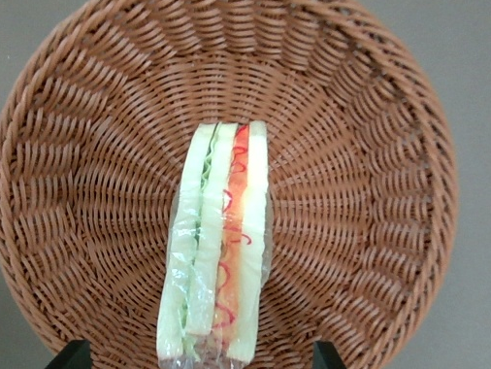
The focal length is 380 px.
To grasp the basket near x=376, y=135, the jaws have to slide right.
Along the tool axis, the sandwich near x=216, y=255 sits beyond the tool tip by 3.4 cm.
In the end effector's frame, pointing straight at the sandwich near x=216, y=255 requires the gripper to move up.
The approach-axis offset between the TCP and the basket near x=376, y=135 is 10.1 cm.
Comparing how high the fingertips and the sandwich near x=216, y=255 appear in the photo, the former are lower.
